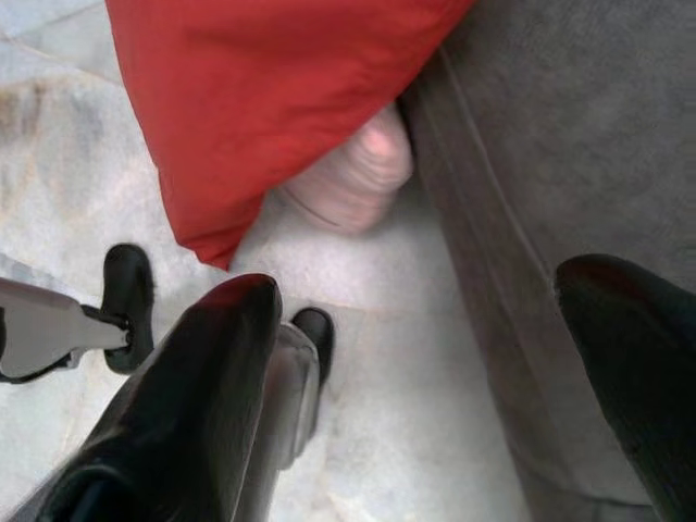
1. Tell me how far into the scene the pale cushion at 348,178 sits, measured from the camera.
around 0.42 meters
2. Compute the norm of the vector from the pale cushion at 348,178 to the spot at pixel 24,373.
around 0.36 meters
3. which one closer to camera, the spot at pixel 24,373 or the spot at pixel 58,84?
the spot at pixel 24,373
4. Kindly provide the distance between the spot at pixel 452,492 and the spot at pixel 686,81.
around 0.60 meters
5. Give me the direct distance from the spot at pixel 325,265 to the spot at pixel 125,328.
around 0.29 meters
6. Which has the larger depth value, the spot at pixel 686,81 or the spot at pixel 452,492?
the spot at pixel 452,492
